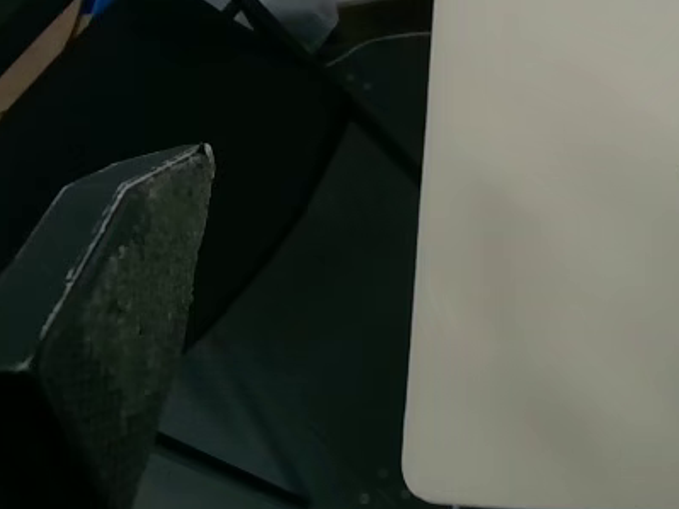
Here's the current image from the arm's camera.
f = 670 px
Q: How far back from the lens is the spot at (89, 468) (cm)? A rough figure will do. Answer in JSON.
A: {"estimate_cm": 7}
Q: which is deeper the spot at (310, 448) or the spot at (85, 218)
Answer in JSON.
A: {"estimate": "spot at (310, 448)"}
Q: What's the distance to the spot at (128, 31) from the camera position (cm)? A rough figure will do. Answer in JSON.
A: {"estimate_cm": 87}
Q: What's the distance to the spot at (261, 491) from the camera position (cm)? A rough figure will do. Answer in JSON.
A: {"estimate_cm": 96}
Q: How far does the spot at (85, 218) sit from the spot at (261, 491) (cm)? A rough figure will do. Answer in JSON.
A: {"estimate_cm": 95}
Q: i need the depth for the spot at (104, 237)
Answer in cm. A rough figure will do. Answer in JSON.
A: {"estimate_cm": 7}
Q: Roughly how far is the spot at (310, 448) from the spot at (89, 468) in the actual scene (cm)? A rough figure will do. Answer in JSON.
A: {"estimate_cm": 91}
